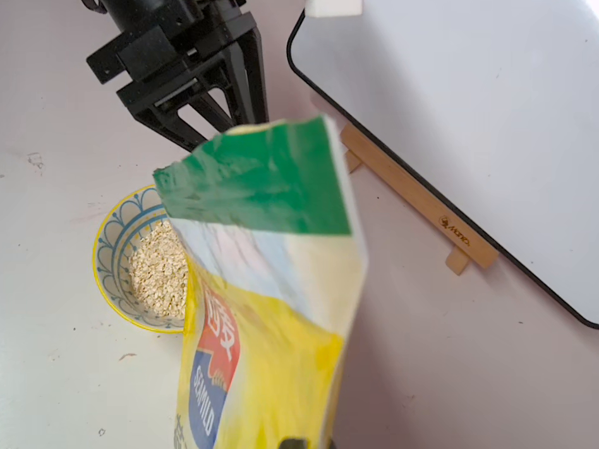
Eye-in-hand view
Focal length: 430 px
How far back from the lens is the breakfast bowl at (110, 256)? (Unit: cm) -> 33.2
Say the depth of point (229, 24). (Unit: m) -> 0.229
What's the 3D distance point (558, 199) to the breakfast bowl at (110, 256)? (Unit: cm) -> 38.7
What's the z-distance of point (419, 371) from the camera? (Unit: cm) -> 39.3
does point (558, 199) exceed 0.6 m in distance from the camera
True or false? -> false
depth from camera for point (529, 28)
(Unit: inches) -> 14.2
